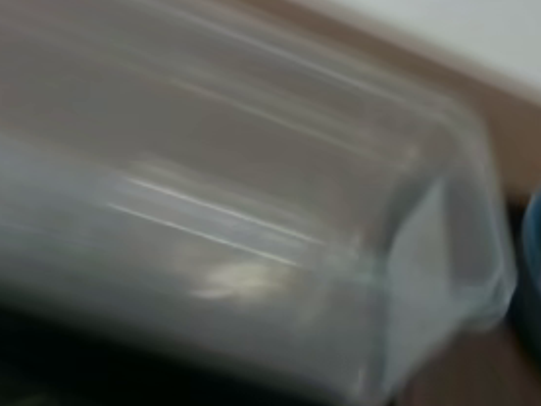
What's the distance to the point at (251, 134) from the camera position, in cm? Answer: 32.0 cm
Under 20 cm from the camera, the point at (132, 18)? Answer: No
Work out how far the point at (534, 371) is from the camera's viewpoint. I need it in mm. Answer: 321 mm
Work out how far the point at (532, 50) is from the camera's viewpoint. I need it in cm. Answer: 57.9 cm
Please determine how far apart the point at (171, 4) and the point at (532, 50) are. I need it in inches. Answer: 16.4 in
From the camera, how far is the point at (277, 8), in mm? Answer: 554 mm
